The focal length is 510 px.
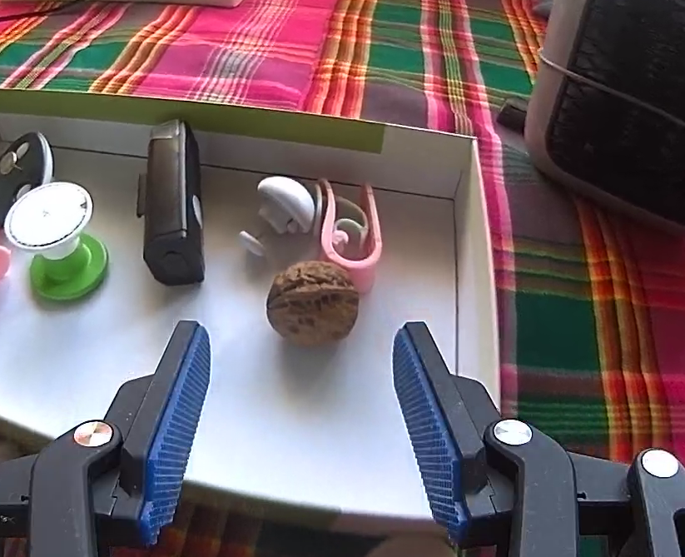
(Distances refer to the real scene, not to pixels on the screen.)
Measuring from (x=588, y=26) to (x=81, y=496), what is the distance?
8.72 inches

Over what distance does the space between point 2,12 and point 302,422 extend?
1.419ft

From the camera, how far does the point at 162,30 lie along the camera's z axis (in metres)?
0.308

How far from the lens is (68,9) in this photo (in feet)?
1.095

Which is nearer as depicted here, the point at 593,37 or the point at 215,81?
the point at 593,37

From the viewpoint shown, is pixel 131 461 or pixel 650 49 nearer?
pixel 131 461

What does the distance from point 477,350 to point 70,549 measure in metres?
0.128

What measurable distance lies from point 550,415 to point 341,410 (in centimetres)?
7.3

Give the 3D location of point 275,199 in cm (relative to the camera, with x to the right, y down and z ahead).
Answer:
(-2.4, -2.9, 18.4)

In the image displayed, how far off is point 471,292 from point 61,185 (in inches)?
5.97

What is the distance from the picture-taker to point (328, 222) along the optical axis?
18.4 centimetres

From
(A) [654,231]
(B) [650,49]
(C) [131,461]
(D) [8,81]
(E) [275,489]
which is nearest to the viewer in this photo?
(C) [131,461]

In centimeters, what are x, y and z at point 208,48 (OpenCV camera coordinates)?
(-8.2, -14.0, 28.5)

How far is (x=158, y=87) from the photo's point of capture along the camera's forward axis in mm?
263

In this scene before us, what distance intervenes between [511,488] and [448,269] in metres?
0.129

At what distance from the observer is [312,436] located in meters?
0.155

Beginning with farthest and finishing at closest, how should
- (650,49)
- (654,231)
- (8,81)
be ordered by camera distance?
(8,81)
(654,231)
(650,49)

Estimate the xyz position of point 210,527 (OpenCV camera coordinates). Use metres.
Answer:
(-0.036, 0.074, 0.134)

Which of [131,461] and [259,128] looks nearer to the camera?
[131,461]

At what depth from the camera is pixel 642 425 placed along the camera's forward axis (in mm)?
163

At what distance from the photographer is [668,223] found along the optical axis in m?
0.208

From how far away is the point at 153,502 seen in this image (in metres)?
0.072

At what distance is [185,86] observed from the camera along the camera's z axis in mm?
266
